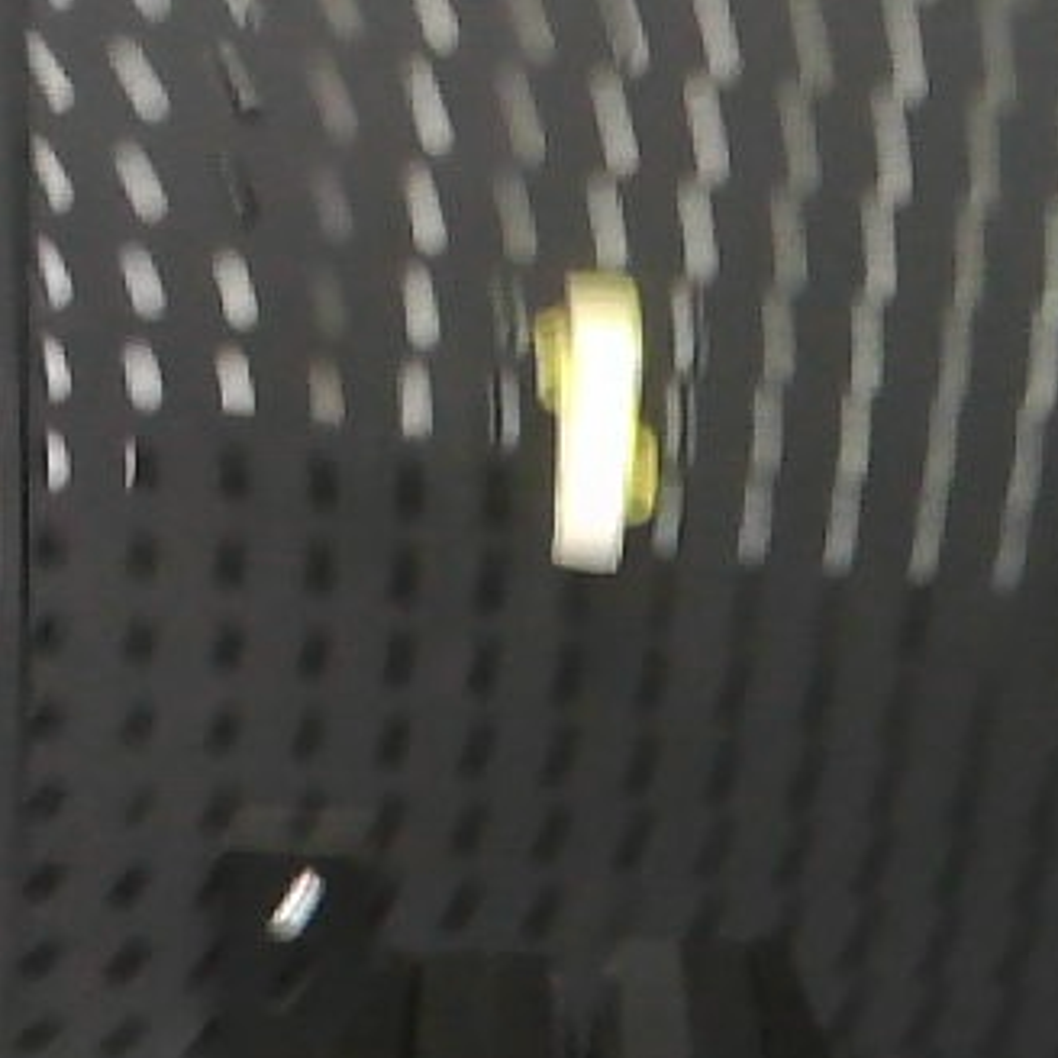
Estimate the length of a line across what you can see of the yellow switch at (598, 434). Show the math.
Physical span ≈ 5.4 cm
Endpoints: (585, 269), (609, 571)
Apparent span = √((609 − 585)² + (571 − 269)²) = 303 px
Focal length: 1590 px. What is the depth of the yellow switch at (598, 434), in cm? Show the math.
Depth = focal length × physical span ÷ apparent span = 1590 × 5.4 ÷ 303 = 28.3 cm
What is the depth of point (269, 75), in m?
0.274
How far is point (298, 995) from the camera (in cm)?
31.5
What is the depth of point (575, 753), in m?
0.308
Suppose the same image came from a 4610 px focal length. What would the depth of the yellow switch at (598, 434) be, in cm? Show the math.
Depth = focal length × physical span ÷ apparent span = 4610 × 5.4 ÷ 303 = 82.2 cm
